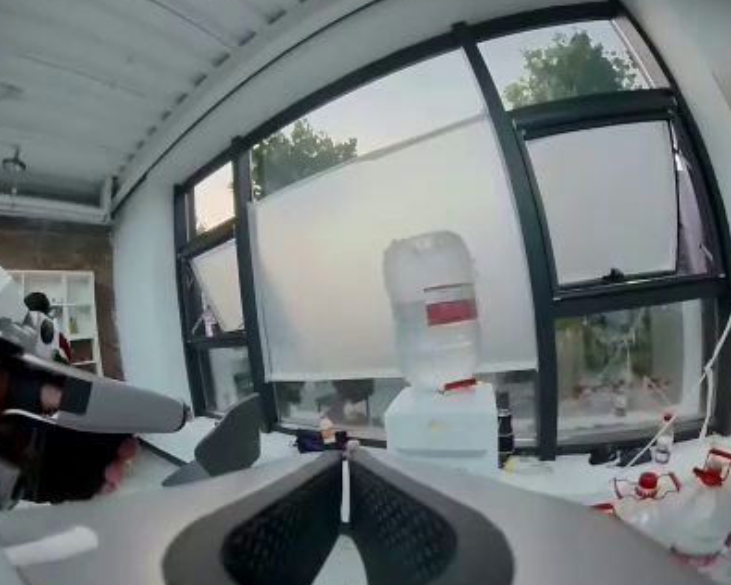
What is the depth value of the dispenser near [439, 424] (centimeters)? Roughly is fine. about 66cm
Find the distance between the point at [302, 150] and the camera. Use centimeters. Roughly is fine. about 165cm
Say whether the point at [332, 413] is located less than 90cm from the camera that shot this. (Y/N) N
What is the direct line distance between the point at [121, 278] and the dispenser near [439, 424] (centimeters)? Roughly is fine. about 301cm
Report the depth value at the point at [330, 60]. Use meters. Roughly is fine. about 1.36m
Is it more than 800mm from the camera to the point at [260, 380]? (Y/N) Y
